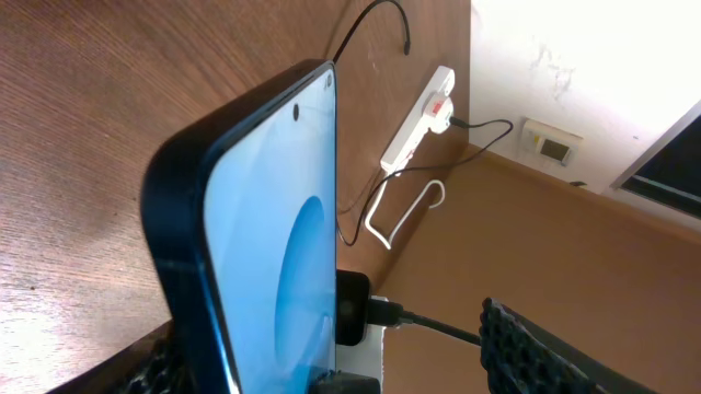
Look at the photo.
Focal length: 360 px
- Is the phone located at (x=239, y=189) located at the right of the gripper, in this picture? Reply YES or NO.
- NO
